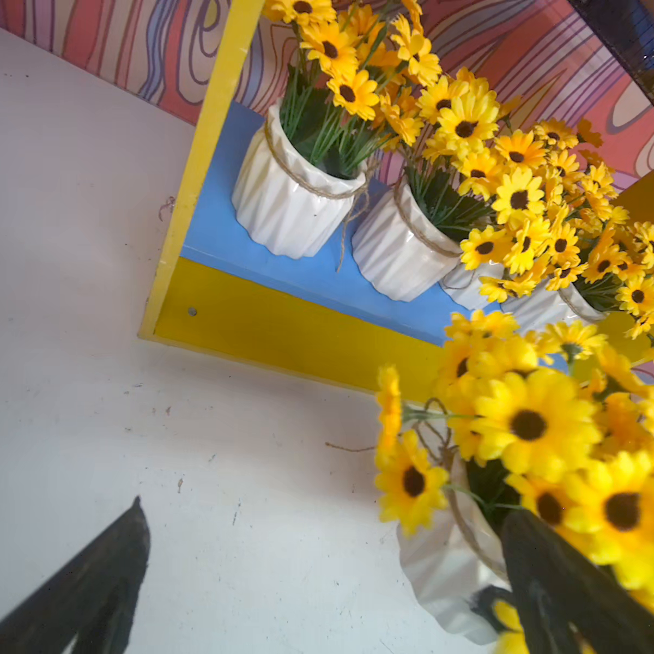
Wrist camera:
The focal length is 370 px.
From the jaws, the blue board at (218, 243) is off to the left as seen in the photo.
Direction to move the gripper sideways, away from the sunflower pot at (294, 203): right.
